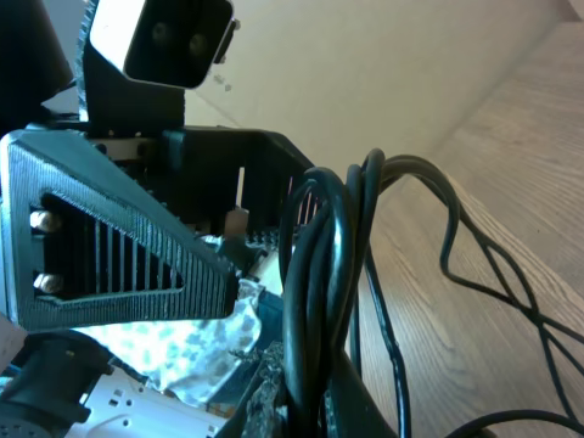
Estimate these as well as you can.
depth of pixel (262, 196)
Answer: Approximately 221 mm
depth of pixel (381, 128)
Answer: Approximately 873 mm
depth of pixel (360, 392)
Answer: Approximately 67 mm
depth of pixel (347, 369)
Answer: Approximately 76 mm
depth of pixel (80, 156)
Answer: Approximately 121 mm
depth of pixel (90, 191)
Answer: Approximately 114 mm
